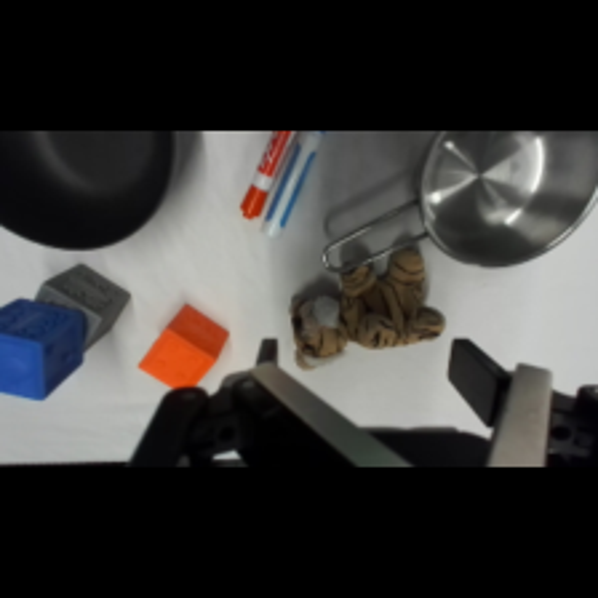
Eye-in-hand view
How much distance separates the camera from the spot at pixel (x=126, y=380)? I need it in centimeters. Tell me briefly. Around 37.2 centimetres.
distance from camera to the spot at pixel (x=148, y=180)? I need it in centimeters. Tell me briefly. About 27.8 centimetres.
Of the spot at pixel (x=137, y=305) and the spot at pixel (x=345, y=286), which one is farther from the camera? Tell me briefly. I'd go with the spot at pixel (x=137, y=305).
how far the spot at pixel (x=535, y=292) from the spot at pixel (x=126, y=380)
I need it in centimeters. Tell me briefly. About 44.4 centimetres, straight-line.
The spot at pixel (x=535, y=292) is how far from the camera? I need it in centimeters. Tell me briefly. Somewhere near 31.5 centimetres.
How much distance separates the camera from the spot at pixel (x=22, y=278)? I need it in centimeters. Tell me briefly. The spot at pixel (x=22, y=278) sits about 32.6 centimetres away.
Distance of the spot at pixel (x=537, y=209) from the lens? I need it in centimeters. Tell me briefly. Close to 26.6 centimetres.
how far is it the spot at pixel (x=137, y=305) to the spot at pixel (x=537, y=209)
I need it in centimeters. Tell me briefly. The distance is about 37.9 centimetres.
